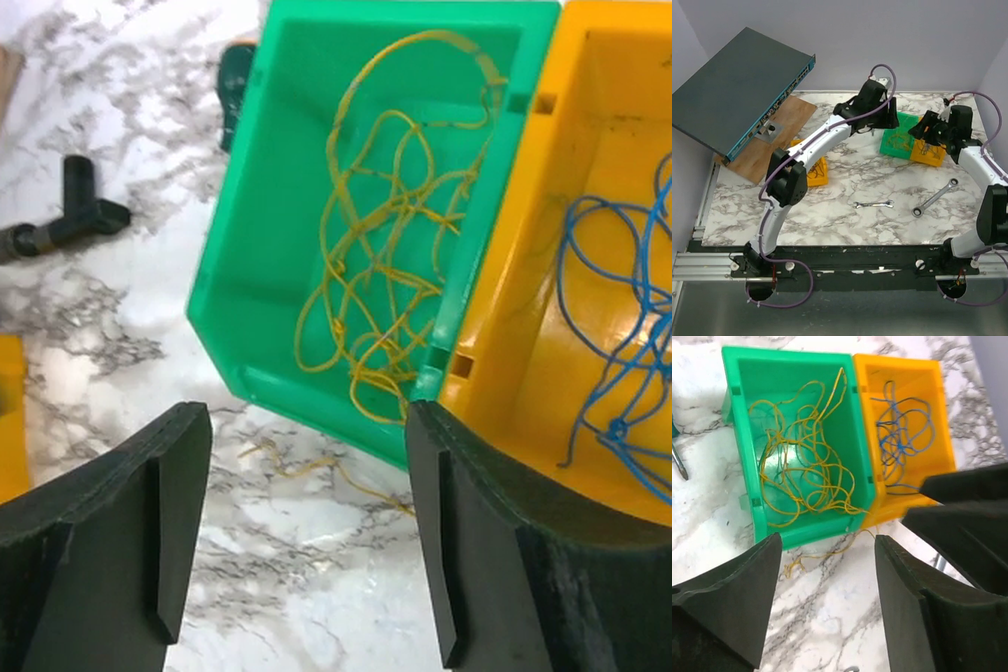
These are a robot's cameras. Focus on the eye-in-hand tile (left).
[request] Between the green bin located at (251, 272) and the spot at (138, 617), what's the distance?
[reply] Around 19.1 centimetres.
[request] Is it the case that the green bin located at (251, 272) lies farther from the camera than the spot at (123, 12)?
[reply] No.
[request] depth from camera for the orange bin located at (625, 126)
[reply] Around 23.8 centimetres.
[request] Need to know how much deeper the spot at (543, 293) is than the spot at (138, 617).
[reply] Around 14.4 centimetres.
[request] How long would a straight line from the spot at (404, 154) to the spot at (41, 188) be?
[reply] Around 30.4 centimetres.
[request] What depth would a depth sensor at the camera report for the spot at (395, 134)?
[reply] Around 29.1 centimetres.
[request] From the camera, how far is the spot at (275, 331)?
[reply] Around 29.7 centimetres.
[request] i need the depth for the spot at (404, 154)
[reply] Around 29.0 centimetres.
